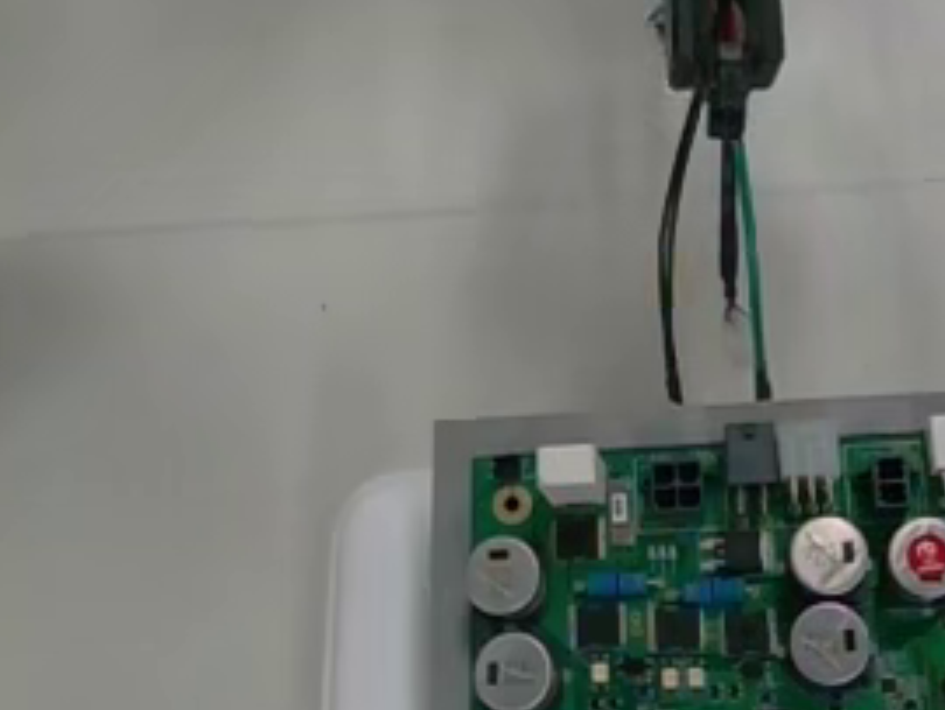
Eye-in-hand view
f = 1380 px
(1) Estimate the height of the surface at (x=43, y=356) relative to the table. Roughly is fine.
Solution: Its height is 0.00 m.
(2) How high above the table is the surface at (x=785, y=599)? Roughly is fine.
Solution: Its height is 0.15 m.
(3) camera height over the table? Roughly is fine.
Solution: The camera is at 0.48 m.
